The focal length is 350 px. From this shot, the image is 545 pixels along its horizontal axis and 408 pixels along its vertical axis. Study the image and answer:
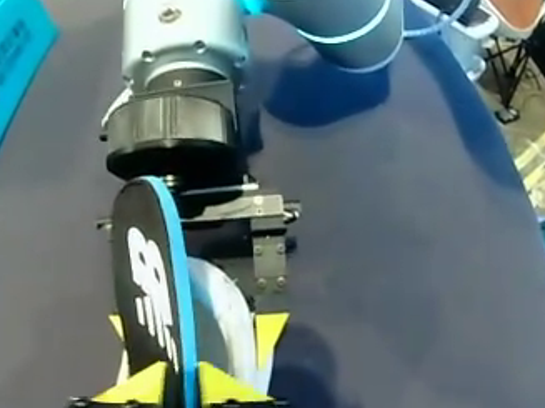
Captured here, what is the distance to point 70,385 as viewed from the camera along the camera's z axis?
0.222 meters

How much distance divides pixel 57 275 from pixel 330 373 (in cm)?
25.0

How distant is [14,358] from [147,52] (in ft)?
0.923

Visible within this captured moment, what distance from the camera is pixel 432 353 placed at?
0.240 m

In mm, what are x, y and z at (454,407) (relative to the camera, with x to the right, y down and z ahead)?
(153, 148, 216)

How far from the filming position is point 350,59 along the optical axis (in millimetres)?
293

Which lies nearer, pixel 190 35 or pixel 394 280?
pixel 190 35

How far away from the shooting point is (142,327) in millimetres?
132

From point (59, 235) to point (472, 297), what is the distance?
38.5 centimetres

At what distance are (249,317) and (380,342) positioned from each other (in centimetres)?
13.0

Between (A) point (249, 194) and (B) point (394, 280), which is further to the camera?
(B) point (394, 280)

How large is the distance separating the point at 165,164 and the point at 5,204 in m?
0.289

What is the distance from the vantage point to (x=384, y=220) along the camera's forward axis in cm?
30.0

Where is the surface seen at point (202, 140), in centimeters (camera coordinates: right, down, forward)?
(-3.1, -2.9, 15.5)

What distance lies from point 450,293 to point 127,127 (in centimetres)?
27.0

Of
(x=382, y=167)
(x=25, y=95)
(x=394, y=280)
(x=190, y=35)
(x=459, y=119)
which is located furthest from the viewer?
(x=25, y=95)

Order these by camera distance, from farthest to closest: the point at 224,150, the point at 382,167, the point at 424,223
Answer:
the point at 382,167 → the point at 424,223 → the point at 224,150

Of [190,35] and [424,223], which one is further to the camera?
[424,223]

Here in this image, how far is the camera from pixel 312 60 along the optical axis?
0.417 m

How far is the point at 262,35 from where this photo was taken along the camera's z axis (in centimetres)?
45.1

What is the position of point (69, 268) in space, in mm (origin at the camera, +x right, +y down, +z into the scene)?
(-182, 58, 276)

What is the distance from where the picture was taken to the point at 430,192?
31.5cm

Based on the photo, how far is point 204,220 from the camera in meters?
0.206
